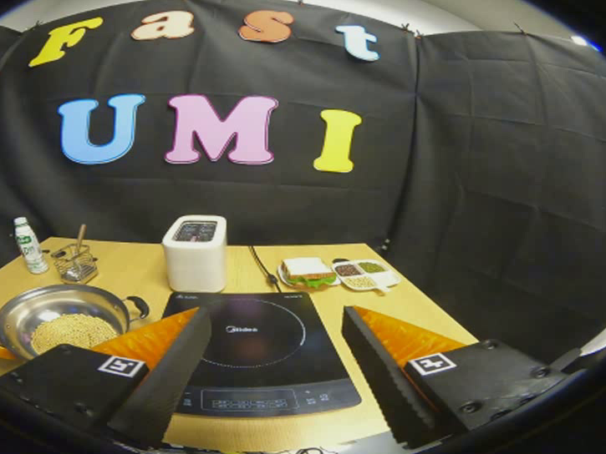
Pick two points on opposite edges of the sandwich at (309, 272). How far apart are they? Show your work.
Physical size ~ 12.2 cm
Edges: (281, 272), (333, 272)
Size in the image = 333 - 281 = 52 px
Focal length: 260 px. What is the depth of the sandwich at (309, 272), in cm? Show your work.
Depth = focal length * physical size / size in the image = 260 * 12.2 / 52 = 61.0 cm
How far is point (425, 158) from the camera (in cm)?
88.9
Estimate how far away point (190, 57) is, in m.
0.65
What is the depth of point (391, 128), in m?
0.88
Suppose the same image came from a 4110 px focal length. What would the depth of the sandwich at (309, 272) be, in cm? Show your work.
Depth = focal length * physical size / size in the image = 4110 * 12.2 / 52 = 964.3 cm
